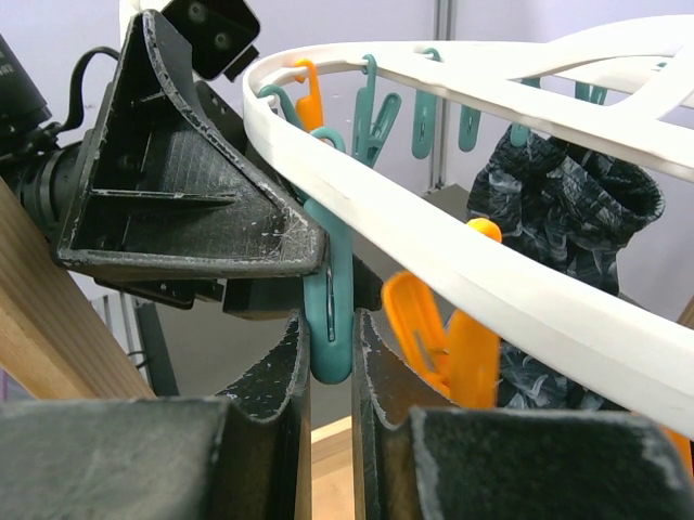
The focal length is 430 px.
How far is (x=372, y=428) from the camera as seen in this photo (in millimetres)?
66

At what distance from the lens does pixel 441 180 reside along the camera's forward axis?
102.5cm

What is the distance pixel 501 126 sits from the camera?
2.651 ft

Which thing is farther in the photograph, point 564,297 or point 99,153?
point 99,153

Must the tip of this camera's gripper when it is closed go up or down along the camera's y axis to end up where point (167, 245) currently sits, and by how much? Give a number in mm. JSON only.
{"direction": "up", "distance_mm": 26}

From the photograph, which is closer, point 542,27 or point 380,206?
point 380,206

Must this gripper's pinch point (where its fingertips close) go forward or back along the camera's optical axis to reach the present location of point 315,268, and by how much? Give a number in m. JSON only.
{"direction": "back", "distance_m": 0.028}

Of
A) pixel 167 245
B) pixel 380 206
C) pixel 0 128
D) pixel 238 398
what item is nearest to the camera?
pixel 238 398

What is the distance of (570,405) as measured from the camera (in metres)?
0.46

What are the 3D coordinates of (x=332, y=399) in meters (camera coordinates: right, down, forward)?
(-0.021, 0.193, 0.604)

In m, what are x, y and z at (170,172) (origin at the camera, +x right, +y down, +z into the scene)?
(-0.060, -0.031, 0.145)

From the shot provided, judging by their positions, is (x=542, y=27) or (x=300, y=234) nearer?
(x=300, y=234)

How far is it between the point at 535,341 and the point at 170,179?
0.401 feet

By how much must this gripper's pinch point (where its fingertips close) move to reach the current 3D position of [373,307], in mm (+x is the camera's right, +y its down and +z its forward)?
(14, -4, 14)

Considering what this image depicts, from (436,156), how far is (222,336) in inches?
24.49

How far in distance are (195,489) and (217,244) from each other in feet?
0.34

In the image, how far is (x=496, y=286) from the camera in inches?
3.71

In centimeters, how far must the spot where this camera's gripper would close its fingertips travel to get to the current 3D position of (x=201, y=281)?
7.4

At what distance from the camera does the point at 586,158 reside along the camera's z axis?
0.39 m

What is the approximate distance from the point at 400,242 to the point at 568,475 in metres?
0.08

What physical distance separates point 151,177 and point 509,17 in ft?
2.47

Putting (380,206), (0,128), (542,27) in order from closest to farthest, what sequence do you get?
(380,206)
(0,128)
(542,27)

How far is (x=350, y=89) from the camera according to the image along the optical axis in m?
0.82

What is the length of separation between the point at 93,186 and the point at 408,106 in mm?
847

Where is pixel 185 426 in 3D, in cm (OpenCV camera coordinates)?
(-1.3, 1.3, 3.3)

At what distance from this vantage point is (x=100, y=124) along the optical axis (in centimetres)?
14.4

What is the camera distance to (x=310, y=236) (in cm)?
12.2
